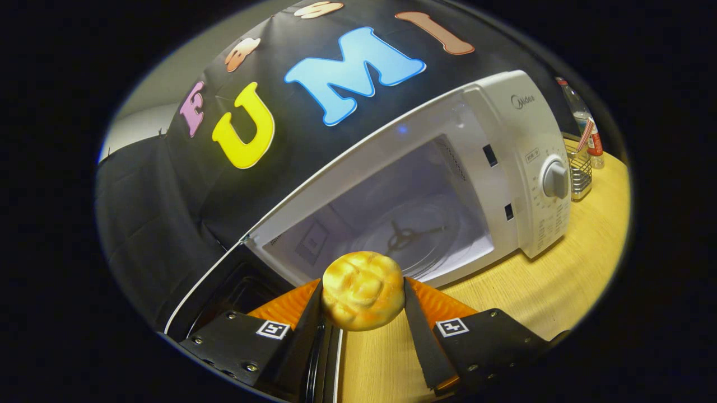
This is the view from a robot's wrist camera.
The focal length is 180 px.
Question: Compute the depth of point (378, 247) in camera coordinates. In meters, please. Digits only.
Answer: 0.330

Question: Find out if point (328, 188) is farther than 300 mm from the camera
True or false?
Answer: False

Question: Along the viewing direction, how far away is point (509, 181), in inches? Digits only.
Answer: 5.1

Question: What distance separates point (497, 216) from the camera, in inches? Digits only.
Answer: 6.1

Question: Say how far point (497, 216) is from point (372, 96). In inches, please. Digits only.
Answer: 17.7

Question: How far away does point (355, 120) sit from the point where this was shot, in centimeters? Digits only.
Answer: 45.2

